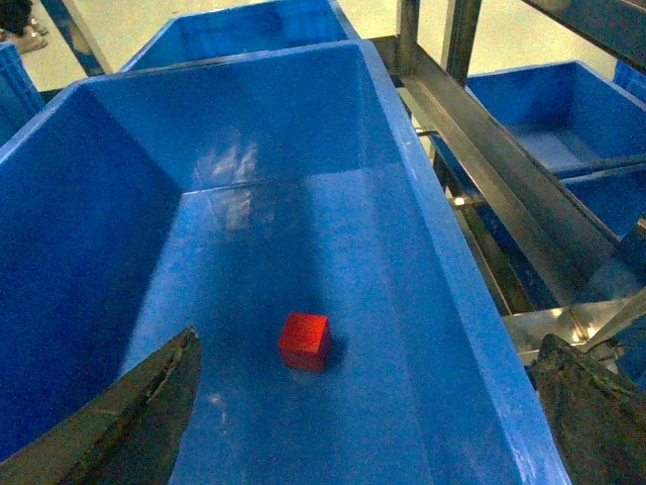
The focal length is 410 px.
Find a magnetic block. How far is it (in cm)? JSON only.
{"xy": [305, 341], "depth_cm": 32.5}
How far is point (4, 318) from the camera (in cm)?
32.4
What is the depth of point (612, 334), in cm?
34.7
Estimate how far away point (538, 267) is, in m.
0.432
